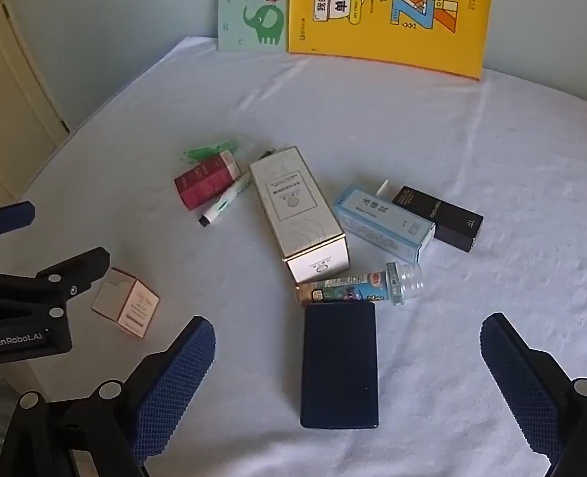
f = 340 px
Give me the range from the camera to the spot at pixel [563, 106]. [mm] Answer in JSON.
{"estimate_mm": 345}
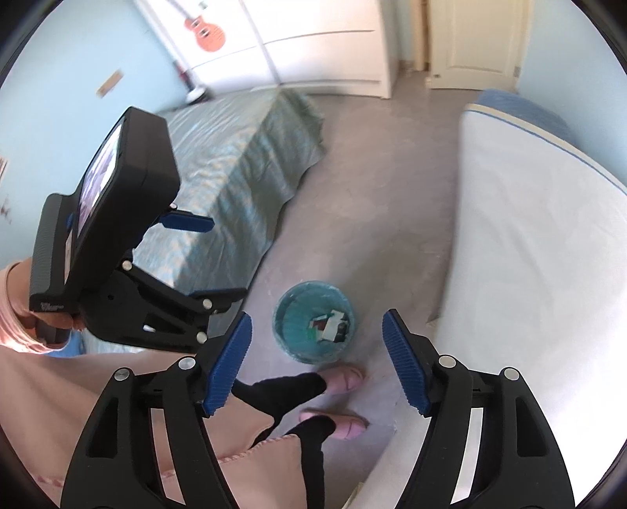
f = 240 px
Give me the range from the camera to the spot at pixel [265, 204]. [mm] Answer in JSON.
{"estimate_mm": 901}
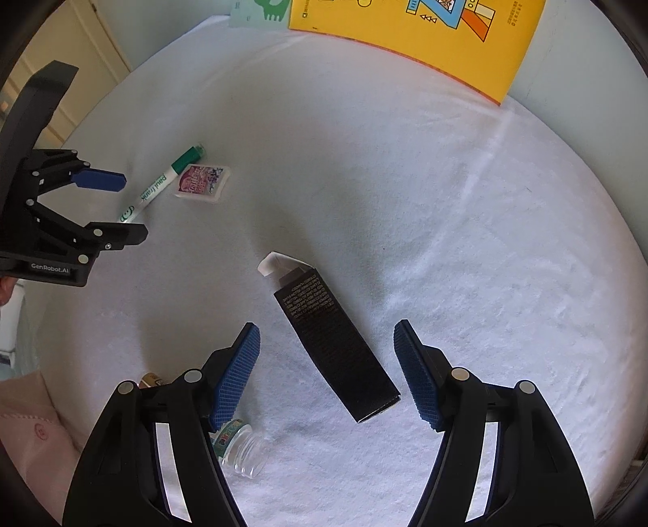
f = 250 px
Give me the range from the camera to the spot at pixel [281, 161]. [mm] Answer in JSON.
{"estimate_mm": 174}
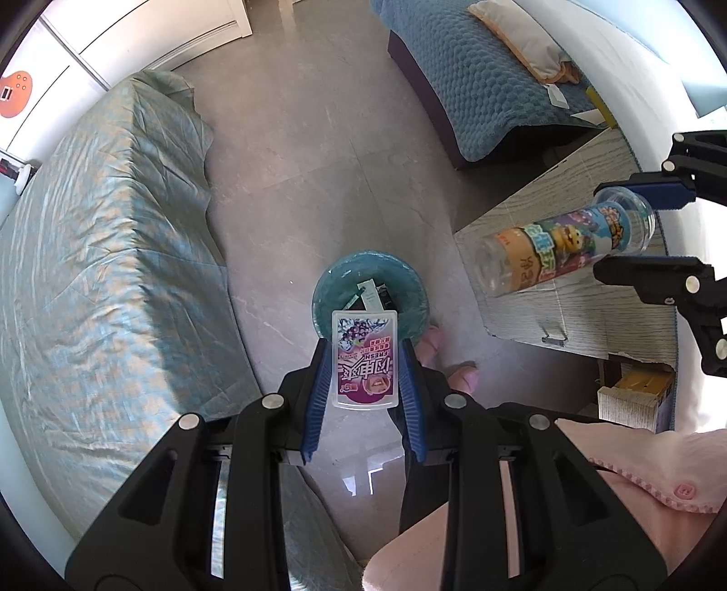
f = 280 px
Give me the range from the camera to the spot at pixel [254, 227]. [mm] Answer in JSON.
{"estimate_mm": 791}
